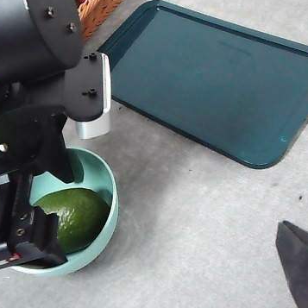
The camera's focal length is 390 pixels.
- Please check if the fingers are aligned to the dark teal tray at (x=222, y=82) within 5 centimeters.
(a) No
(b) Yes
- (a)
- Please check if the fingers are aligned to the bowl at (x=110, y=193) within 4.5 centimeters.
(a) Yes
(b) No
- (b)
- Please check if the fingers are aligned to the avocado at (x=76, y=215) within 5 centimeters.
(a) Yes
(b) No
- (b)
